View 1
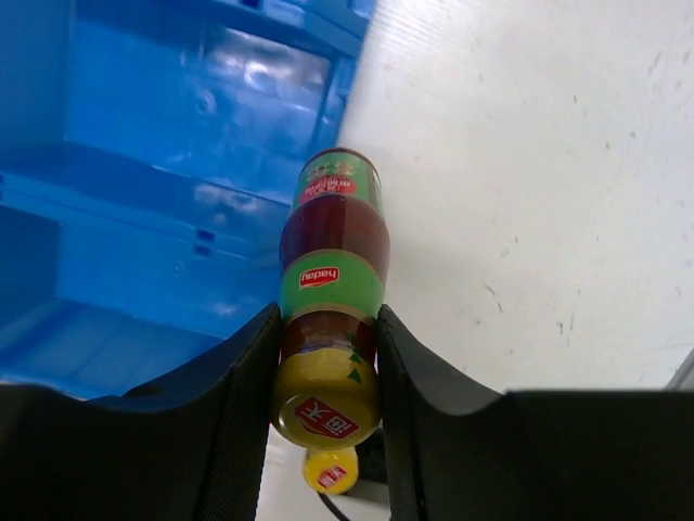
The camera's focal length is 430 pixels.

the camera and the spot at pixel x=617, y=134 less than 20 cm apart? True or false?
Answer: false
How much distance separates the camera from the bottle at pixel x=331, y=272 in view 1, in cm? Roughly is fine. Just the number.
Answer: 15
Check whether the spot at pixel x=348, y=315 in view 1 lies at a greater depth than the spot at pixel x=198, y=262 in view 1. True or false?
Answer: false
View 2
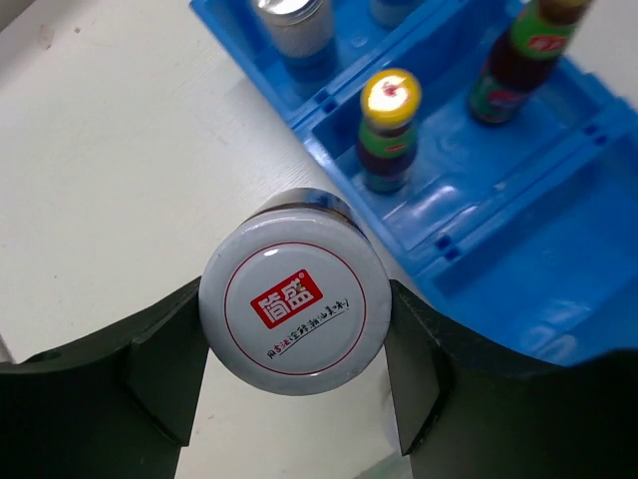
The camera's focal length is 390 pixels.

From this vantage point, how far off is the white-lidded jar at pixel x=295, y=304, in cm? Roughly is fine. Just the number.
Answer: 12
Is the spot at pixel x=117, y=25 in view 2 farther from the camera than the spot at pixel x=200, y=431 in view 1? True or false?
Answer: true
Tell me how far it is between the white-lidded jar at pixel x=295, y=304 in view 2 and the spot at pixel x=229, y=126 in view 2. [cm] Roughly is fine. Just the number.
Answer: 37
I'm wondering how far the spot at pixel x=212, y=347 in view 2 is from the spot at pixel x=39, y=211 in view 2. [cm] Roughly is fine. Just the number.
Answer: 48
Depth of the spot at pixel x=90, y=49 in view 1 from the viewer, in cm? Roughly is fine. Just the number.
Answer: 34
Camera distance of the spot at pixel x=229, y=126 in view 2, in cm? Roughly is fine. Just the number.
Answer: 45
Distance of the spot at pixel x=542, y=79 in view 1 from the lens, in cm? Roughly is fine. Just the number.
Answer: 35
